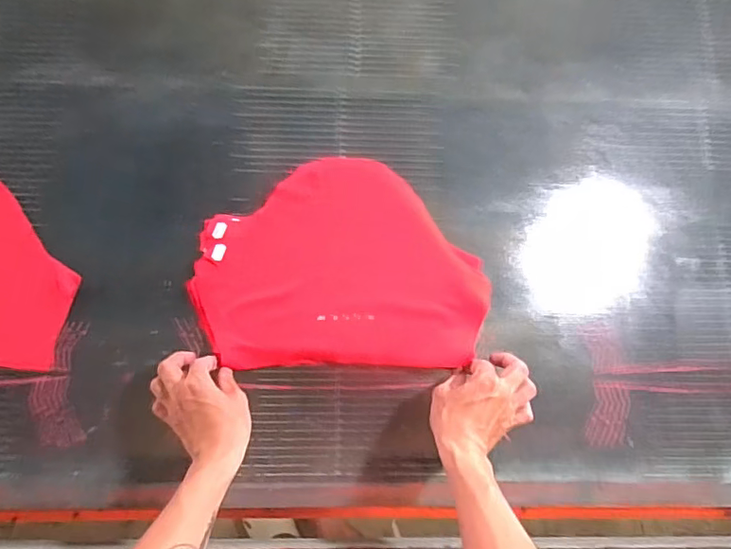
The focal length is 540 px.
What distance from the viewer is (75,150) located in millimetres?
664

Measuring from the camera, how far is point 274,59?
0.709 meters

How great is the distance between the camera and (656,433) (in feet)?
2.251

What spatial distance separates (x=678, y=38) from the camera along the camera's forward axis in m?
0.774

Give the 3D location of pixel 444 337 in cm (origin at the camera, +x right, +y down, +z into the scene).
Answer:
(9.3, 7.5, 64.9)

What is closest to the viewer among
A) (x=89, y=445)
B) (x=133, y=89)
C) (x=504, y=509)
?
(x=504, y=509)

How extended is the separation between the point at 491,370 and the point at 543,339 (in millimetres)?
121

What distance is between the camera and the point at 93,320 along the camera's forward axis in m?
0.638

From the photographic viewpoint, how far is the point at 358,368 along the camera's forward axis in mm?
658

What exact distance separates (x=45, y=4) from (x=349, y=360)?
617 mm

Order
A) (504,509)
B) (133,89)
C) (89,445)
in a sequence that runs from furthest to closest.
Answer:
(133,89), (89,445), (504,509)

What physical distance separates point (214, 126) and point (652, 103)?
590 millimetres

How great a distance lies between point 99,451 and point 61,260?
232 millimetres

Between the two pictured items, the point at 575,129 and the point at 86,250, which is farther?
the point at 575,129

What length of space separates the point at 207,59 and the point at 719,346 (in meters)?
0.749

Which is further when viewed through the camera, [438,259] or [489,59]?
[489,59]

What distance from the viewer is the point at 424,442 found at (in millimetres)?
644

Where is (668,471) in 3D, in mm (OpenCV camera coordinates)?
(366, 240, 679)

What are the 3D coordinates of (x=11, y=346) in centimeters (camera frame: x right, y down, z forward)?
(-41.9, 8.6, 61.9)

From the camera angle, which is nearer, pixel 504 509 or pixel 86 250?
pixel 504 509

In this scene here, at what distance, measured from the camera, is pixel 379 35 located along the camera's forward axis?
2.427 ft

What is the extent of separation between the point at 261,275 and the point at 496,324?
0.302 meters

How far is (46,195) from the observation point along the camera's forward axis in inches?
25.97
